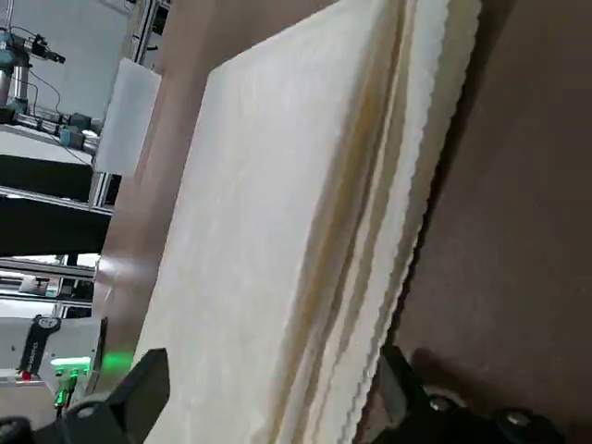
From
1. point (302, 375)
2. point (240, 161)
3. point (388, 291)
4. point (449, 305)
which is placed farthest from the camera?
point (240, 161)

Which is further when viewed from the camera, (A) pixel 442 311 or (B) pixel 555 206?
(A) pixel 442 311

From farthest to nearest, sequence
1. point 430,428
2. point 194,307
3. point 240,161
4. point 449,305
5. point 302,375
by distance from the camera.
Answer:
point 194,307
point 240,161
point 302,375
point 449,305
point 430,428

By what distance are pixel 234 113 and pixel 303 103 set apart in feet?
0.457

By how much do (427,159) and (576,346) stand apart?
0.271ft

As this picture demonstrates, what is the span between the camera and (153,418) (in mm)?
124

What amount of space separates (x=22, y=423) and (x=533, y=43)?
0.646 feet

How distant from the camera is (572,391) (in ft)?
0.317

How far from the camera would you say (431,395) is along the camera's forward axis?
102 mm

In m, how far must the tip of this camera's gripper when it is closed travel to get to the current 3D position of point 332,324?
0.033

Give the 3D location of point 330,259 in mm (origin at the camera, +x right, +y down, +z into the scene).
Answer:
(17, 18, 181)

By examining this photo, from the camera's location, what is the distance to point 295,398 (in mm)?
182

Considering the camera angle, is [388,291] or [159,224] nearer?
[388,291]

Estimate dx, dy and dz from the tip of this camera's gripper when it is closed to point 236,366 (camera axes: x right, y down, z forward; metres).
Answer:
(-0.032, 0.042, 0.084)

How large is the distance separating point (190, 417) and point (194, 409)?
11 mm

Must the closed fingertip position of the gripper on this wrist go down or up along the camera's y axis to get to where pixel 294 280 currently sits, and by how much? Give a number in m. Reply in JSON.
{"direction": "up", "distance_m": 0.024}

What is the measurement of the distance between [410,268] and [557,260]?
5.5 centimetres

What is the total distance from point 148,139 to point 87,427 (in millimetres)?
957

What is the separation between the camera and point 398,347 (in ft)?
0.443

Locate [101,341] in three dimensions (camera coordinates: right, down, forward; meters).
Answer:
(-0.465, 0.281, 0.843)

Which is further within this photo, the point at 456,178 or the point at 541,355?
the point at 456,178

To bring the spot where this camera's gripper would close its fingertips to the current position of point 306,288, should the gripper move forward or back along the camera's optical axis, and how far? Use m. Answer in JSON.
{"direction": "forward", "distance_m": 0.028}

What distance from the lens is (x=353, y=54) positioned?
7.26 inches

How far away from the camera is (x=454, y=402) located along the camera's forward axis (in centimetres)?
9.6

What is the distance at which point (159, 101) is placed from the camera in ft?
3.032

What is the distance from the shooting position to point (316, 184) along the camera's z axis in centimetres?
19.8

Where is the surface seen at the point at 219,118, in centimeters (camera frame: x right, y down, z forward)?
(-8.2, -11.2, 38.1)
